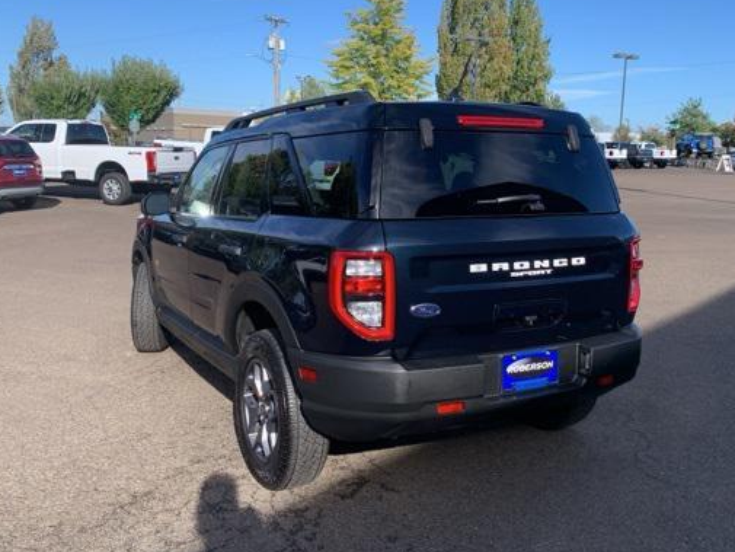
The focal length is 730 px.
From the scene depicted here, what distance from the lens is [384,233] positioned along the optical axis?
3015 mm

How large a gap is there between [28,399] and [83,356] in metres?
1.02

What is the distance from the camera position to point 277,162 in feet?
12.6

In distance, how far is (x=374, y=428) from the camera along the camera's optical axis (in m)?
3.15

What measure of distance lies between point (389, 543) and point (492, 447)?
1.19 m

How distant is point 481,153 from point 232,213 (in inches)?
61.5

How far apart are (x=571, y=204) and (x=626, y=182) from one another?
3488 centimetres

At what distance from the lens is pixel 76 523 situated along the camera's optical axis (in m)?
3.34

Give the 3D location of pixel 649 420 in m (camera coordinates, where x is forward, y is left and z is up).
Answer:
(4.64, -1.77, -0.90)

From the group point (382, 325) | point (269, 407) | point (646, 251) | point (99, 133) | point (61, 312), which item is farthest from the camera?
point (99, 133)

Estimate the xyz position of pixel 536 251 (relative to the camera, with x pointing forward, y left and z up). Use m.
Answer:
(3.32, -0.77, 0.11)

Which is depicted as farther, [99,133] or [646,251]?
[99,133]

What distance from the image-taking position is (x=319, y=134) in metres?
3.52

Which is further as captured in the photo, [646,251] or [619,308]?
[646,251]

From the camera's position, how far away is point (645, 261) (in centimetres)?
1096

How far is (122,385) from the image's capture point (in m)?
5.24

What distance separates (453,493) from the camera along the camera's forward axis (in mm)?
3626

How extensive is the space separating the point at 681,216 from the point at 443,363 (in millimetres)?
17489

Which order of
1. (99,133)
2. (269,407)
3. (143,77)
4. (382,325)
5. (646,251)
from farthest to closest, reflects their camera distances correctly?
(143,77) → (99,133) → (646,251) → (269,407) → (382,325)

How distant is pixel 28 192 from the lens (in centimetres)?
1613

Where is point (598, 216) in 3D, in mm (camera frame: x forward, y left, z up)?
(3683, -1163, 300)

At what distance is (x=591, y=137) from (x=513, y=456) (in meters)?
1.77
